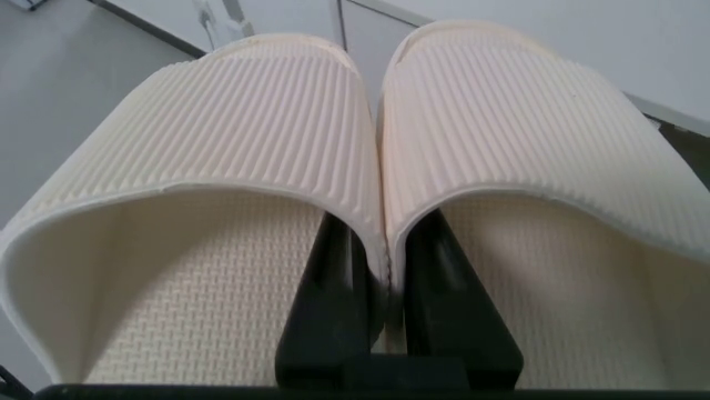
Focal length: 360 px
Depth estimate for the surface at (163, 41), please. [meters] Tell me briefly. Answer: Depth: 1.25 metres.
